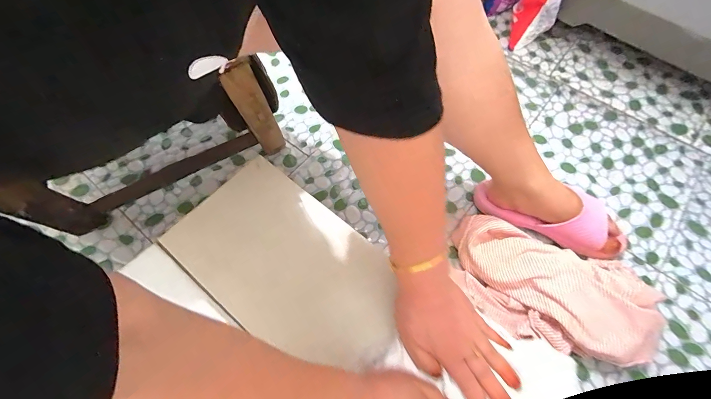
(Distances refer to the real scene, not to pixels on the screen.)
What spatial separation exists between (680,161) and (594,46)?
0.312 m

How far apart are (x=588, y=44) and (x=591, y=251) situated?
0.526 m

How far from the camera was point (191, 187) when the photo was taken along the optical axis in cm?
60.0

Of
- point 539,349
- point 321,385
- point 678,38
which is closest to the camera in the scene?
point 321,385

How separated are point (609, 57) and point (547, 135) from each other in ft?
0.907

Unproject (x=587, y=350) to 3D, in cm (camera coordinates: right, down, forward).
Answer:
(31.8, 20.7, 44.2)

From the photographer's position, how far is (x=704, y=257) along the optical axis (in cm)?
54.9

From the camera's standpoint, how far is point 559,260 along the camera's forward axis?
48.0 cm

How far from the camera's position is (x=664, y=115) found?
2.222 feet

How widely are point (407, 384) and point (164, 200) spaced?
0.508 m

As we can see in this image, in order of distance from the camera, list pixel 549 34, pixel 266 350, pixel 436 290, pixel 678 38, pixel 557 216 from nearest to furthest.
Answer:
pixel 266 350 < pixel 436 290 < pixel 557 216 < pixel 678 38 < pixel 549 34

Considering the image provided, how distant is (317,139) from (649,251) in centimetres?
62.4

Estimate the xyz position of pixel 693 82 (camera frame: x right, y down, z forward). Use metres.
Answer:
(0.697, -0.241, 0.665)

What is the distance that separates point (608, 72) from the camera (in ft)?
2.373

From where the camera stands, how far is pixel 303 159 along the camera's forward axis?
2.095ft

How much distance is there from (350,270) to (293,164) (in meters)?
0.302

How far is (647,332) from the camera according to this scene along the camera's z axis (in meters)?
0.413

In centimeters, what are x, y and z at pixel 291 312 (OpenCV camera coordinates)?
(-7.5, 13.2, 37.6)

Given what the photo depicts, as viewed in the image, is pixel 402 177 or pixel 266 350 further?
pixel 402 177

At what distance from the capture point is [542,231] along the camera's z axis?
543 mm

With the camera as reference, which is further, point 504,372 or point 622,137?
point 622,137

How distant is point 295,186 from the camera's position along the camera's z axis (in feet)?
1.520

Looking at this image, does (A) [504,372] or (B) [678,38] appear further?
(B) [678,38]
